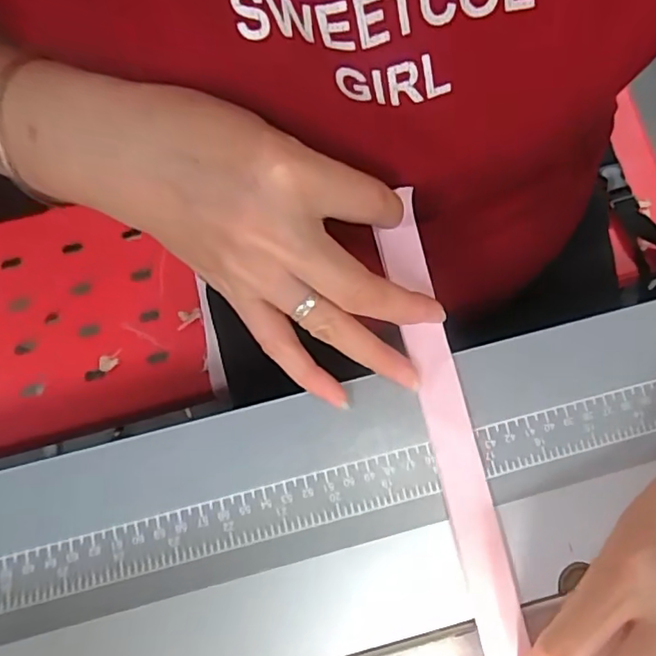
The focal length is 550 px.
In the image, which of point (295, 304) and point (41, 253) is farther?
point (41, 253)

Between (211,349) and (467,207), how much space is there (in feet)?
1.226

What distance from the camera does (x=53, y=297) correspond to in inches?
27.12

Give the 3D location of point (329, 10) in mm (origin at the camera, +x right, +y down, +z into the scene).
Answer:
(5, -108, 219)

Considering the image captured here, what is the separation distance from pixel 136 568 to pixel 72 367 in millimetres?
435

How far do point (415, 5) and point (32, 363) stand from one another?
577mm

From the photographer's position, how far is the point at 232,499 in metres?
0.265

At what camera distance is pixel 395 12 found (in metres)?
0.224

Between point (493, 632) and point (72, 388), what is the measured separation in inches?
21.54

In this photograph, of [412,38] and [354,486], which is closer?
[412,38]

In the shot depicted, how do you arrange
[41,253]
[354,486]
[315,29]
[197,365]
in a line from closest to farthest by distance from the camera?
[315,29] < [354,486] < [197,365] < [41,253]

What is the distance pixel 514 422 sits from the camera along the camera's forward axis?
25.0 centimetres

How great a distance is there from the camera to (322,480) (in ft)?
0.849

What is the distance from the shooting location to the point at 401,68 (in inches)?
9.21

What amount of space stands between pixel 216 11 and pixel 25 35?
3.60 inches

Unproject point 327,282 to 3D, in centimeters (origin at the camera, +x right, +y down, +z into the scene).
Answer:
(0.3, -1.6, 23.6)

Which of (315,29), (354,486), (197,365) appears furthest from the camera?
(197,365)

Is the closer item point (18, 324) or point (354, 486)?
point (354, 486)

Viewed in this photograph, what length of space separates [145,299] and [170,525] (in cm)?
43.6

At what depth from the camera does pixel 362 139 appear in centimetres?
26.2

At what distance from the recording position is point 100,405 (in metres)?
0.629

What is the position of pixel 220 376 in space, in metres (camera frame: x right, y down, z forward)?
(-0.105, 0.060, 0.618)

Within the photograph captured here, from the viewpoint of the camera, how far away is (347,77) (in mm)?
242
